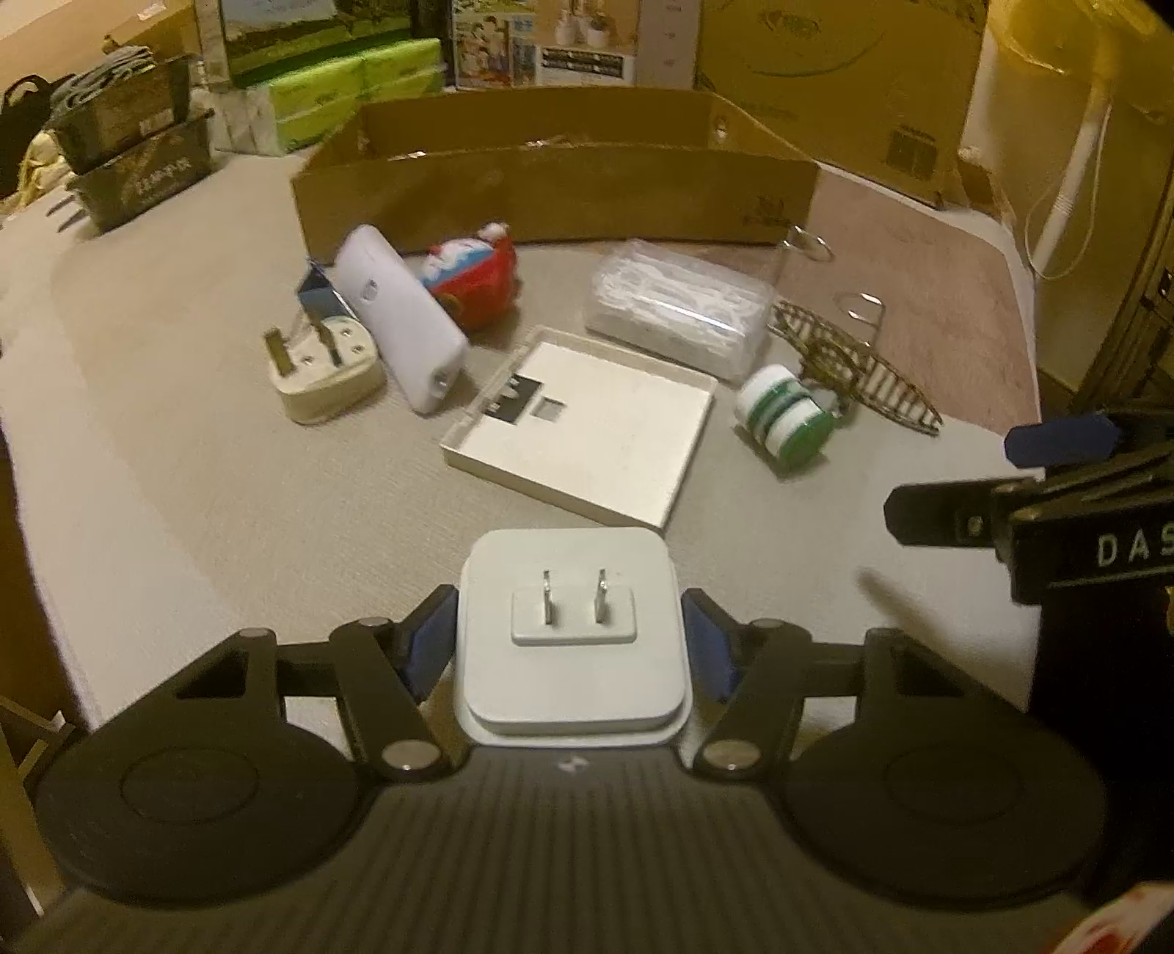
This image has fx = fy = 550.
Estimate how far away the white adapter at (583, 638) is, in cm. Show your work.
True size ≈ 5.4 cm
Opposite edges: (457, 638), (684, 638)
Size in the image = 684 - 457 = 227 px
Depth = focal length × true size / size in the image = 550 × 5.4 / 227 = 13.1 cm
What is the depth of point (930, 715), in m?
0.058
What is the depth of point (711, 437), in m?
0.226
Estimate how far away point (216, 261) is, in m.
0.330
